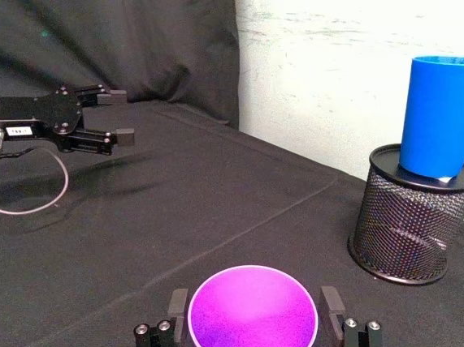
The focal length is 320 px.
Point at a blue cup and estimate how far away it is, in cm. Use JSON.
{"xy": [448, 103], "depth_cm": 21.0}
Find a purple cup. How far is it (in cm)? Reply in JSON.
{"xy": [252, 315], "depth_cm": 17.2}
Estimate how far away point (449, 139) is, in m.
0.222
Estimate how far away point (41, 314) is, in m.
0.253
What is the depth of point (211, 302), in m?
0.163
